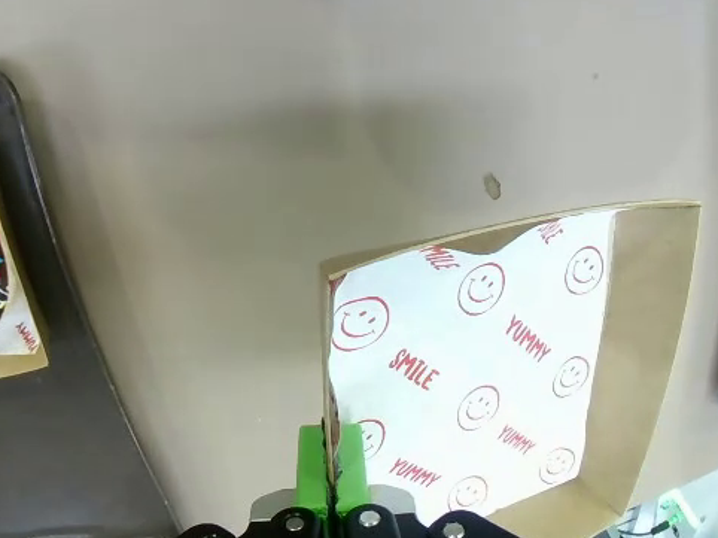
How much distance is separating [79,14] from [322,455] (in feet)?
0.877

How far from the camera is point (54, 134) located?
27.0 cm

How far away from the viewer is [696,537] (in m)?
0.632

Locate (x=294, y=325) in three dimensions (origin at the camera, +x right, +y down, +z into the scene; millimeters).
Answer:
(-40, 35, 335)

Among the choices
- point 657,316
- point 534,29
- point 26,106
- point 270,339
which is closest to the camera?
point 657,316

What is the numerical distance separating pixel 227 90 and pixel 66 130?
9.7 centimetres

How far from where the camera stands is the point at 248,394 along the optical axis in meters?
0.349

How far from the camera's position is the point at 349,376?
15.5 cm

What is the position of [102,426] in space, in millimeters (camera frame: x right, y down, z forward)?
(-181, 111, 340)

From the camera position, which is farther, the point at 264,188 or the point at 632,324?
the point at 264,188

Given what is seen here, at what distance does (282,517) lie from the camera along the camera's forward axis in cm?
9.8

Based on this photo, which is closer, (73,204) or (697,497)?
(73,204)

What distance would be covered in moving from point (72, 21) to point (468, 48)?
0.735 feet

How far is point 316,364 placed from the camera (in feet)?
1.141

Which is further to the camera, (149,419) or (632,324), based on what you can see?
(149,419)

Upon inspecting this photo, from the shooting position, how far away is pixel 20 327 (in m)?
0.278

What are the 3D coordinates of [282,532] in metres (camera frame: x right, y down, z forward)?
(-0.014, 0.050, 0.093)

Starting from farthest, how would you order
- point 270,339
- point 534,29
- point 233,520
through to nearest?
1. point 233,520
2. point 270,339
3. point 534,29

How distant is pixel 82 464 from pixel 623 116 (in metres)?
0.453

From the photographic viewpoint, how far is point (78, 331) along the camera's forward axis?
0.312 meters

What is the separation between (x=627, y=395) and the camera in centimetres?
19.2

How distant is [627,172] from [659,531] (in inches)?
26.00

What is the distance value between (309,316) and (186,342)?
0.080m
